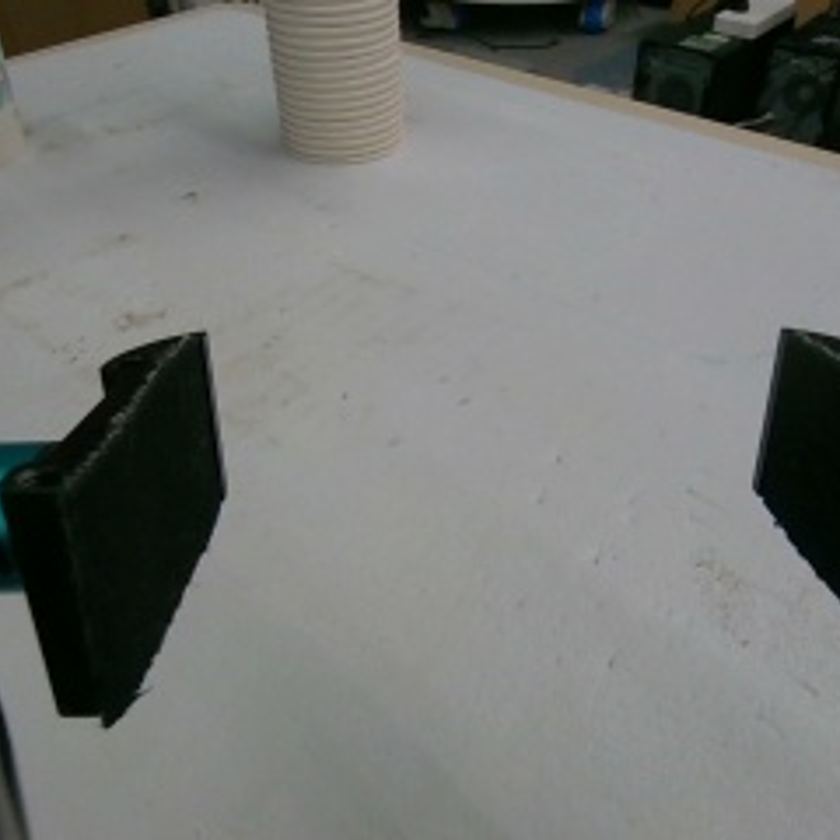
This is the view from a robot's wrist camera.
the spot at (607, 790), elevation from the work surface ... 0.0 cm
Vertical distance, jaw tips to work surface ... 10.3 cm
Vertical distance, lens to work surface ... 18.4 cm
